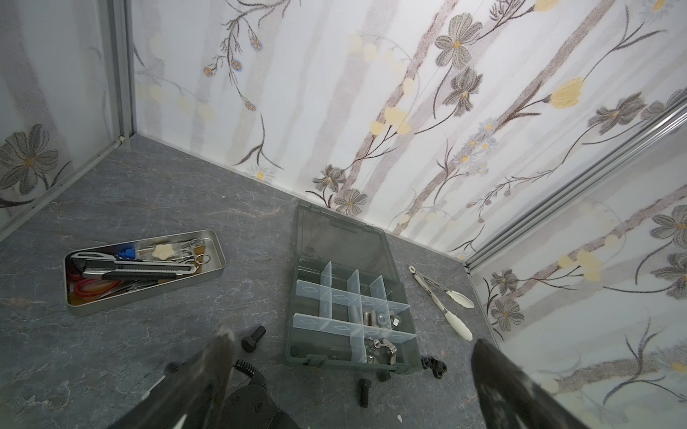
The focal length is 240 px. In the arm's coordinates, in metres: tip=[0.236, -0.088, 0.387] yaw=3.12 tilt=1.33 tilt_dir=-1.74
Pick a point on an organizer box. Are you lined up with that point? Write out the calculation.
Organizer box: pixel (316, 358)
Spot straight below the gripper: below the picture
Offset right in the picture ≈ 0.130 m
Offset up in the picture ≈ 0.109 m
Picture right, in the arm's axes = (cos(yaw), sin(yaw)) = (cos(3.12), sin(3.12)) = (-1.000, 0.022)
Picture up, in the arm's axes = (-sin(yaw), cos(yaw)) = (-0.022, -1.000)
Move = offset right × picture right + offset up × picture up = 0.130 × (-1.000, 0.022) + 0.109 × (-0.022, -1.000) = (-0.132, -0.106) m
Goal = tip + move = (0.236, -0.088) + (-0.132, -0.106) = (0.104, -0.194) m
Length of the move = √((-0.132)² + (-0.106)²) = 0.169 m
Lined up (within 0.02 m)? 0.169 ≥ 0.02, so no
